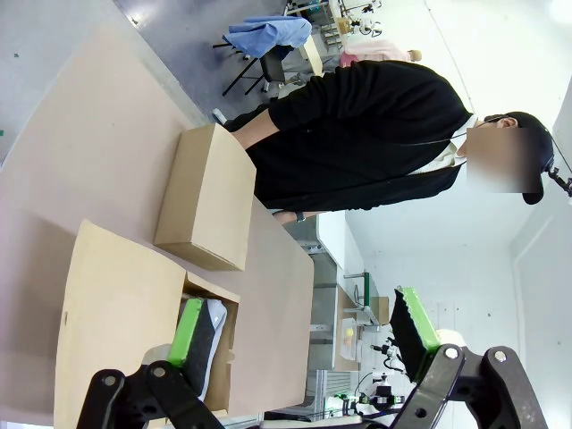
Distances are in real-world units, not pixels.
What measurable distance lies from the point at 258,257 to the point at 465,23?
3333 mm

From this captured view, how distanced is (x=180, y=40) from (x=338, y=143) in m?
1.823

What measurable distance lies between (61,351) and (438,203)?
3345 mm

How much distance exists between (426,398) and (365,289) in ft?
7.674

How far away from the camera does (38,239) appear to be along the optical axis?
331 mm

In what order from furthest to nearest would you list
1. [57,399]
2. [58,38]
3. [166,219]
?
[58,38]
[166,219]
[57,399]

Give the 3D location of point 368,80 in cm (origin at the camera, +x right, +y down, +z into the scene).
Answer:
(20.1, -33.6, 72.2)

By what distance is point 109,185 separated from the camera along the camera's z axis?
0.451 metres

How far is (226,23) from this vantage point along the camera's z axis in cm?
257.2

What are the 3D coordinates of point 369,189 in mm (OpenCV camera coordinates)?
(239, -86, 902)

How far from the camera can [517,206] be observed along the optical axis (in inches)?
110.43

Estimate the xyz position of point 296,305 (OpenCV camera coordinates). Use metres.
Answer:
(0.038, 0.307, 1.133)

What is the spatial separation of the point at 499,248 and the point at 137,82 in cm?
398.2

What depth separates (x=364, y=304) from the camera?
229.6 centimetres

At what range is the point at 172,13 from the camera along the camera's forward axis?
189.7cm

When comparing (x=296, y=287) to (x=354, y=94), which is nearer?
(x=354, y=94)

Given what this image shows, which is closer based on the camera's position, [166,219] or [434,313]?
[166,219]

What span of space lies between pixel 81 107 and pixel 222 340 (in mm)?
492

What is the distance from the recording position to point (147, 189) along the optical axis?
52.7 cm

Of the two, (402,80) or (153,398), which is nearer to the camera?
(153,398)

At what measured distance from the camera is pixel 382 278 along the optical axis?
3.710 meters

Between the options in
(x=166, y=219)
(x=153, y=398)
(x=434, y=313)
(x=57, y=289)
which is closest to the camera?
(x=153, y=398)

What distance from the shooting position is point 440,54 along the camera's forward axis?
9.210ft
